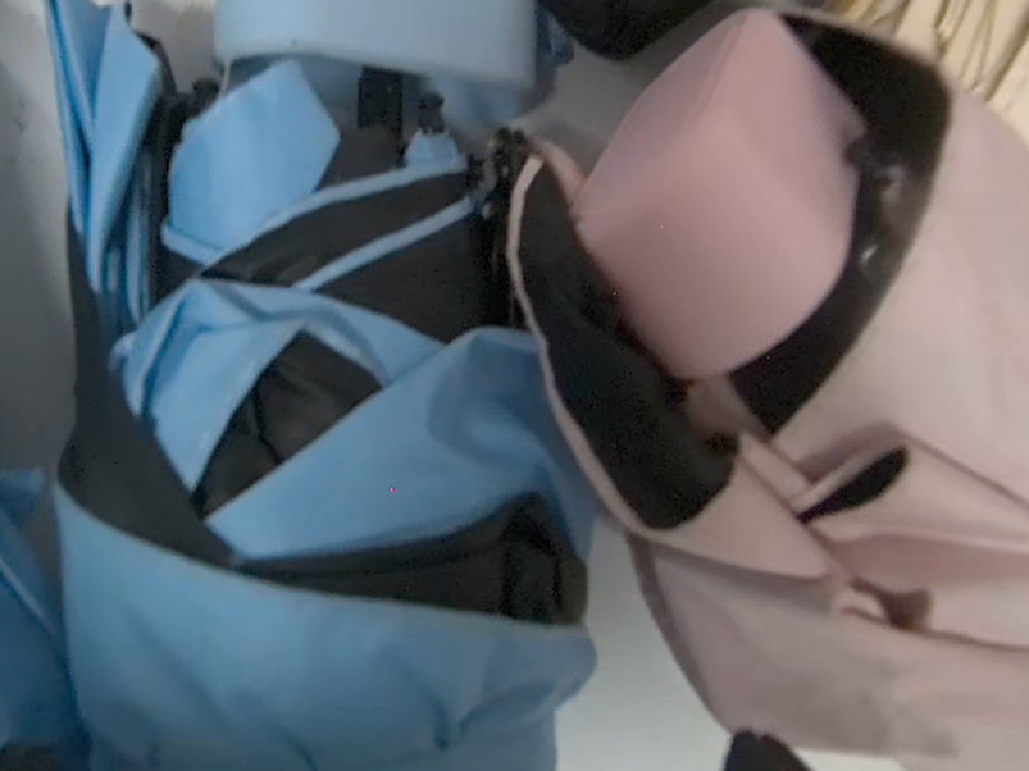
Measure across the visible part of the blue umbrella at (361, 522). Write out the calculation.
Physical size ≈ 6.1 cm
Edges: (60, 529), (591, 518)
Size in the image = √((591 − 60)² + (529 − 518)²) = 531 px
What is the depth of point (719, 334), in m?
0.099
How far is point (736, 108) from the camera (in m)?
0.098
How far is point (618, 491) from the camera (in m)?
0.100
